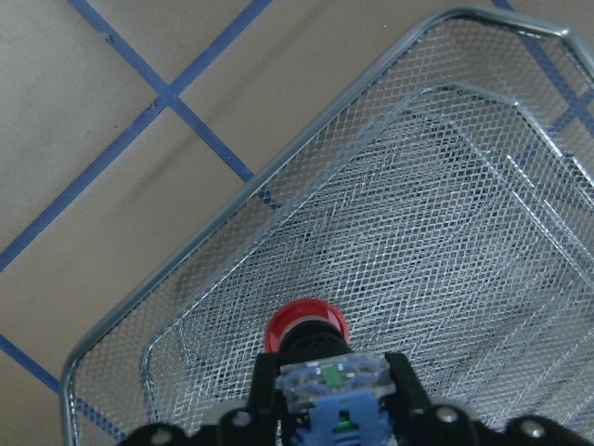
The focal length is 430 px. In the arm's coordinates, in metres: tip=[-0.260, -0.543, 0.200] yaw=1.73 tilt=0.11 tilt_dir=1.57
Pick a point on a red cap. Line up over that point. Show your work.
Red cap: at (308, 308)
Going straight down, the gripper lands at: (330, 378)
Gap right in the picture ≈ -0.003 m
Gap up in the picture ≈ 0.014 m
Picture right, in the arm's axes = (cos(yaw), sin(yaw)) = (cos(1.73), sin(1.73)) = (-0.159, 0.987)
Picture up, in the arm's axes = (-sin(yaw), cos(yaw)) = (-0.987, -0.159)
Move = gap right × picture right + gap up × picture up = -0.003 × (-0.159, 0.987) + 0.014 × (-0.987, -0.159) = (-0.013, -0.005) m
Goal = tip + move = (-0.260, -0.543) + (-0.013, -0.005) = (-0.273, -0.548) m
Distance to move = √((-0.013)² + (-0.005)²) = 0.014 m
Lined up before moving (within 0.02 m)? 0.014 < 0.02, so yes
